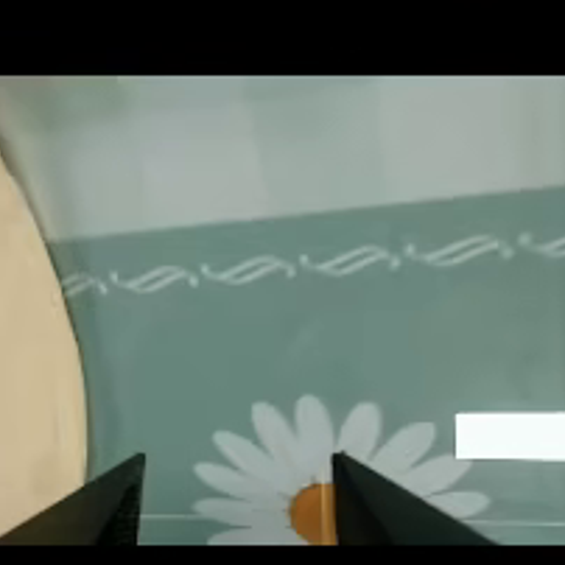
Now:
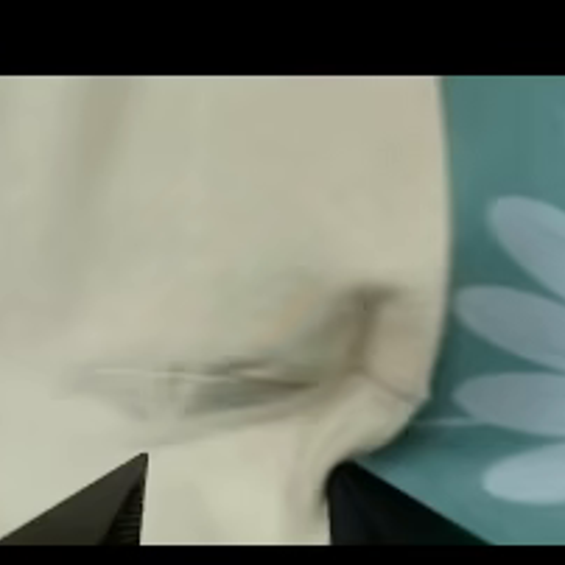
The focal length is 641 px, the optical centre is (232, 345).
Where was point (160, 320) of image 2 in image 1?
[53, 449]
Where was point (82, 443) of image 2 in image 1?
out of view
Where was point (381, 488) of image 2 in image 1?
on the gripper
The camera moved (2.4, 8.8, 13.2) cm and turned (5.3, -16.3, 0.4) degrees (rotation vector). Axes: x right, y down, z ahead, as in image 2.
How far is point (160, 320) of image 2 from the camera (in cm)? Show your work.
Same point in image 1: (53, 449)
Lens distortion: small
With the camera's turn undone = (53, 449) rotated by (-5.3, 16.3, -0.4) degrees = (239, 507)
Shift in y = 507 − 320 = 187 px
Pixels from centre = 507 − 345 = 162 px
Depth = (focal length × move down − pixels from centre × move ahead) / shift = (641 × 8.8 − 162 × 13.2) / 187 = (5640.8 − 2138.4) / 187 = 3502.4 / 187 = 18.7 cm
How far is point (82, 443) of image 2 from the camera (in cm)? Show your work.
Same point in image 1: out of view, so can't triangulate
Estimated depth ≈ 22.6 cm
